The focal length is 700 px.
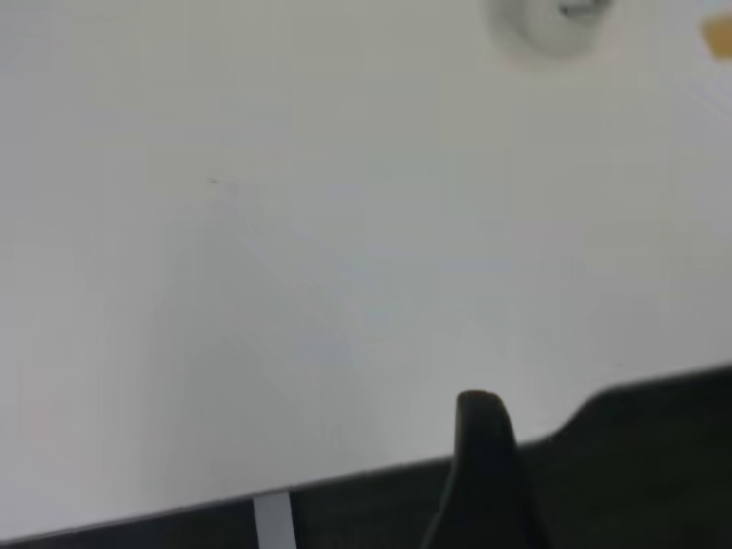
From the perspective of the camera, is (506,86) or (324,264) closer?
(324,264)

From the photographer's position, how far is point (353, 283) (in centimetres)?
51.8

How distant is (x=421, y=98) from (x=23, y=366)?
1.211 ft

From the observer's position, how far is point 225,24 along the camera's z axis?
0.63 metres

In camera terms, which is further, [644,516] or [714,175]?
[644,516]

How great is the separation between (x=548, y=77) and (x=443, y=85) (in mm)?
89

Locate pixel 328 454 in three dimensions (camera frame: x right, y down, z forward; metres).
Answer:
(-0.030, 0.114, 0.464)

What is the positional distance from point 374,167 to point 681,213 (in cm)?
23.7

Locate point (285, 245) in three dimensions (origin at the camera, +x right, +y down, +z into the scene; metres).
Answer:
(-0.067, -0.029, 0.534)

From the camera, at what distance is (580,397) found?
1.561 ft

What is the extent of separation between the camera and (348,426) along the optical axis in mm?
472

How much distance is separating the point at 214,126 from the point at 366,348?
23.4 centimetres

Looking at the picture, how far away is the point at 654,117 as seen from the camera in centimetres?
57.3

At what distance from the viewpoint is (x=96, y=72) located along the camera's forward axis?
611mm

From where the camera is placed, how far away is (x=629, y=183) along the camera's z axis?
0.55 m

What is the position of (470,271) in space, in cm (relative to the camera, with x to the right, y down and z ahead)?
(7.2, -0.8, 52.0)

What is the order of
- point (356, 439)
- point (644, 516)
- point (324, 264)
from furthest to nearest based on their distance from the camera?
1. point (644, 516)
2. point (324, 264)
3. point (356, 439)

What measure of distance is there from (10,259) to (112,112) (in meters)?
0.15

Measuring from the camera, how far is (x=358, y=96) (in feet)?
1.95

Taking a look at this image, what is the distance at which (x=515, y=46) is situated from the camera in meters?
0.61

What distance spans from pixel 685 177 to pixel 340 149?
0.27 metres

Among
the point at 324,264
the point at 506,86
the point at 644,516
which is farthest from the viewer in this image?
the point at 644,516
